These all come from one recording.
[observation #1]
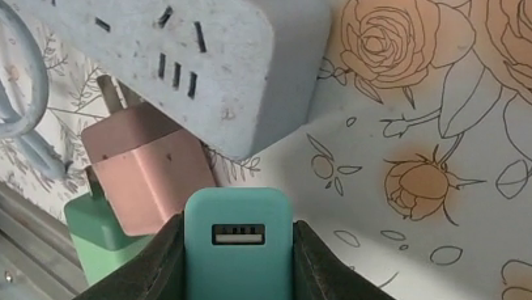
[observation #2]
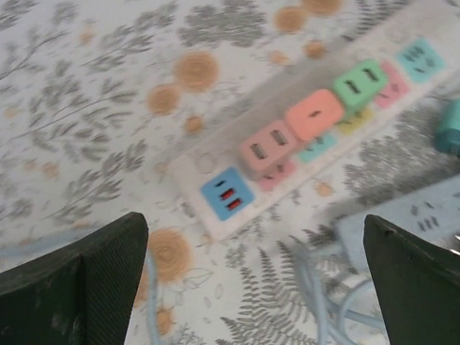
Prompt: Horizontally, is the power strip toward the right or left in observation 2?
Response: right

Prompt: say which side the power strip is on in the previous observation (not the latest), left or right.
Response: left

